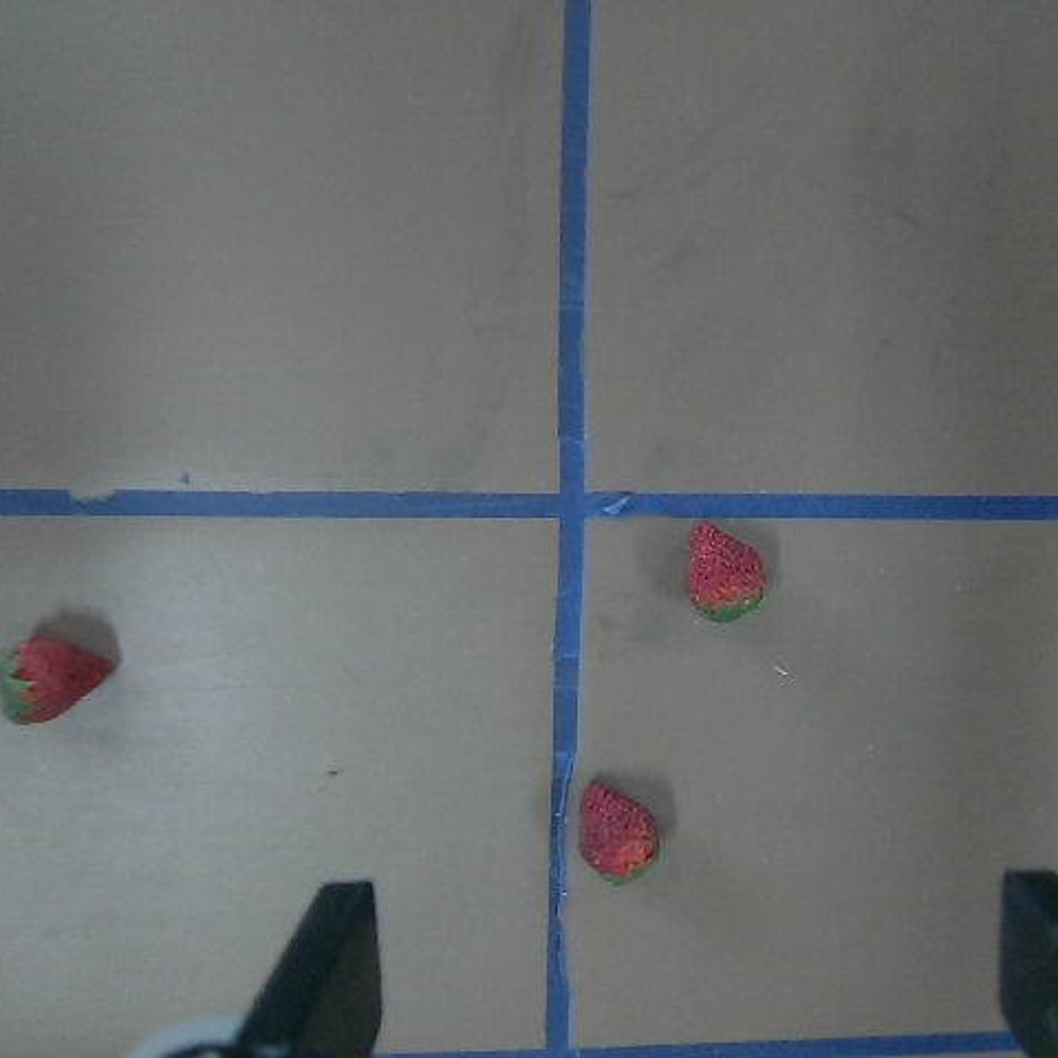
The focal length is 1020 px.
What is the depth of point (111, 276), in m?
0.38
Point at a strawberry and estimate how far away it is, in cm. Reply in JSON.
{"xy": [45, 673], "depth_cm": 36.9}
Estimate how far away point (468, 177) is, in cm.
38.3
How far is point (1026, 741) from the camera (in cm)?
43.3
